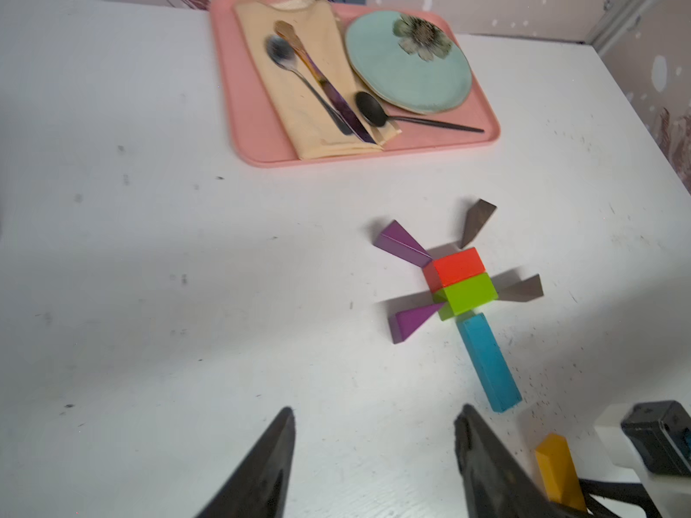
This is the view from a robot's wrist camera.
The red block at 444,272 is positioned to the gripper's right.
The green block at 473,292 is positioned to the gripper's right.
The along-axis distance from the fingertips to the green block at 473,292 works out to 7.9 inches.
The red block at 444,272 lies ahead of the gripper tips, along the gripper axis, by 8.2 inches.
